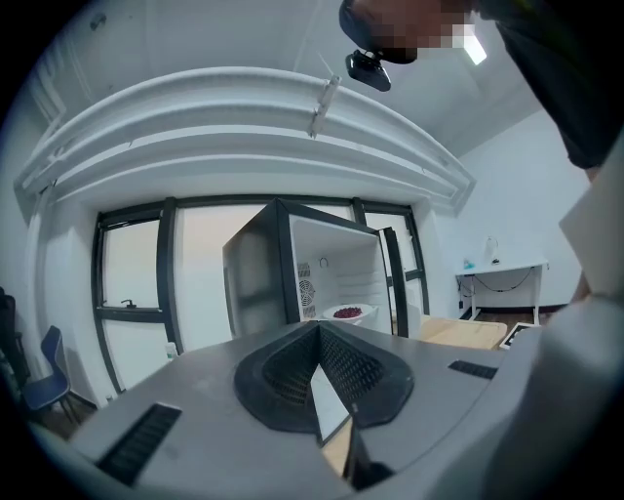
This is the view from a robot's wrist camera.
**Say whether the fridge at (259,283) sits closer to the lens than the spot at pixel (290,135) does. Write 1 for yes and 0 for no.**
1

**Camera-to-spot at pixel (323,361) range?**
9.6 centimeters from the camera.

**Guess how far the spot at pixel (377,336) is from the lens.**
About 8.1 centimeters.

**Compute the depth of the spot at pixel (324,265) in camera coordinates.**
The depth is 56.9 centimeters.

